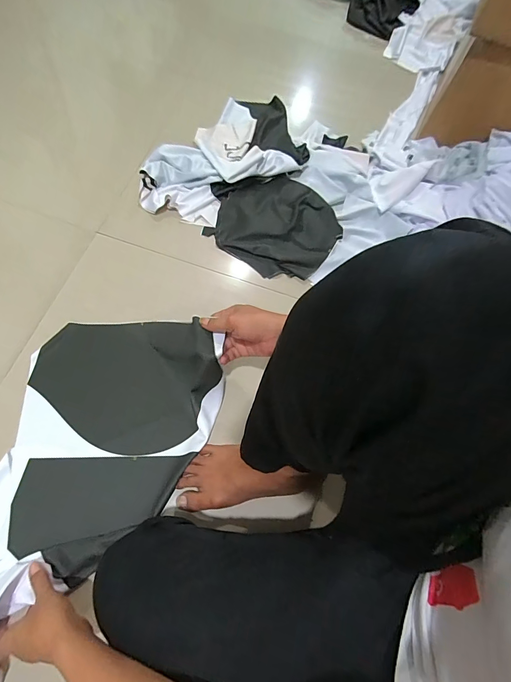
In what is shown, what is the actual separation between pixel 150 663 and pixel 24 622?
18.1cm

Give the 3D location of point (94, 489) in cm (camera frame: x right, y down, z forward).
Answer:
(-27.4, 24.9, 53.6)

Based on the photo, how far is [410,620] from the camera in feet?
1.100

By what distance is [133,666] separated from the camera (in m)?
0.327

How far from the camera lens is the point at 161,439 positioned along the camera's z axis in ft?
1.928

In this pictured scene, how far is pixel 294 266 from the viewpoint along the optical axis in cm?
78.0

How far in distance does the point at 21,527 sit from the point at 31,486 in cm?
6.0

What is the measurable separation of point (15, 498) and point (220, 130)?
0.928 meters

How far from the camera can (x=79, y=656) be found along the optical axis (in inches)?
12.71

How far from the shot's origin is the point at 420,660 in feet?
1.060

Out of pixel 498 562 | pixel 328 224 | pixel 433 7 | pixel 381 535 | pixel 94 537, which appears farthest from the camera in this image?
pixel 433 7

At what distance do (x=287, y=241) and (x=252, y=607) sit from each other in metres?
0.666

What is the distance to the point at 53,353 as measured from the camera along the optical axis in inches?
24.04

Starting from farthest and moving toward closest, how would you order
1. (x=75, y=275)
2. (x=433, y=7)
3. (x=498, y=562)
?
1. (x=433, y=7)
2. (x=75, y=275)
3. (x=498, y=562)

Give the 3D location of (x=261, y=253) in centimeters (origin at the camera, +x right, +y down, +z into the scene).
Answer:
(0.2, -18.7, 77.9)

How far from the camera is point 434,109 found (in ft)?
3.010

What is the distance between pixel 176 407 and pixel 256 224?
44.1 centimetres

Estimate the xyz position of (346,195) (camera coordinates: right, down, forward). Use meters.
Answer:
(0.193, -0.327, 0.847)

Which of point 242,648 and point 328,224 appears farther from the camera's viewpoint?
point 328,224

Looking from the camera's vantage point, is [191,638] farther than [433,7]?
No

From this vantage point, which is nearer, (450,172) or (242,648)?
(242,648)

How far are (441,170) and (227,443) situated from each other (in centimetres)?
75.5

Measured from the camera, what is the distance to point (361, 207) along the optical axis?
0.851 m
